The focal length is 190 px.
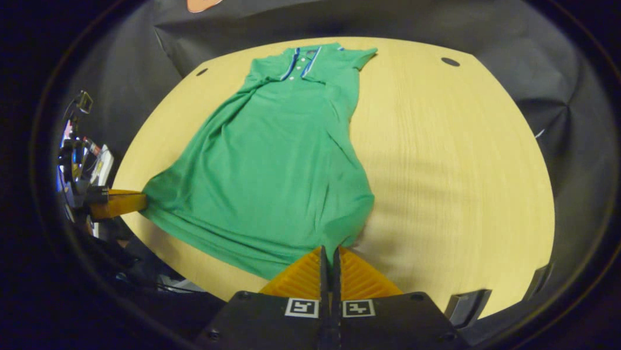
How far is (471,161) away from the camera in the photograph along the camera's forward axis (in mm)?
196

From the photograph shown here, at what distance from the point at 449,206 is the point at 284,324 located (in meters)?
0.211

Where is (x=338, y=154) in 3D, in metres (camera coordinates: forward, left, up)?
(0.235, -0.035, 0.030)

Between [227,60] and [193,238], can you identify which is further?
[227,60]

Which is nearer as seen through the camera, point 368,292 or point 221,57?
point 368,292

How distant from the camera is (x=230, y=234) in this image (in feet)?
0.662

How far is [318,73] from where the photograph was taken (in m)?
0.363

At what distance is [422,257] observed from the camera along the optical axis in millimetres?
155

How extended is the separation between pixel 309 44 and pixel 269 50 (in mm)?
139

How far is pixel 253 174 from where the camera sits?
0.800 ft

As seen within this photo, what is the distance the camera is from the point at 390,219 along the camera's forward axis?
7.31 inches

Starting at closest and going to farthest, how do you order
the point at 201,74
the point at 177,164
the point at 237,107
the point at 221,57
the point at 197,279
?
the point at 197,279, the point at 177,164, the point at 237,107, the point at 201,74, the point at 221,57

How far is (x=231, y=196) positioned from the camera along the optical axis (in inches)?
9.11

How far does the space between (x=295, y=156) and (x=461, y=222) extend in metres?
0.225

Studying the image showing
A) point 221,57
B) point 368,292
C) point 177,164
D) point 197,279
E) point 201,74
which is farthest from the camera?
point 221,57

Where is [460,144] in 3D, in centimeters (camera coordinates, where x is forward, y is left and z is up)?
(21.4, -21.3, 5.3)

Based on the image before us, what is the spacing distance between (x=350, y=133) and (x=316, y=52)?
33.9 centimetres

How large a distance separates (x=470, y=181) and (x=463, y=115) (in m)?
0.150

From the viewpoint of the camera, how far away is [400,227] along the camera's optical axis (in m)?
0.178

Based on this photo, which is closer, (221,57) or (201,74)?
(201,74)

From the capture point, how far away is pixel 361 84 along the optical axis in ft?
1.058

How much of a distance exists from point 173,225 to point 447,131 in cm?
43.3

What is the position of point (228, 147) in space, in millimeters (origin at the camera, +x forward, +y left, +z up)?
(275, 125, 49)
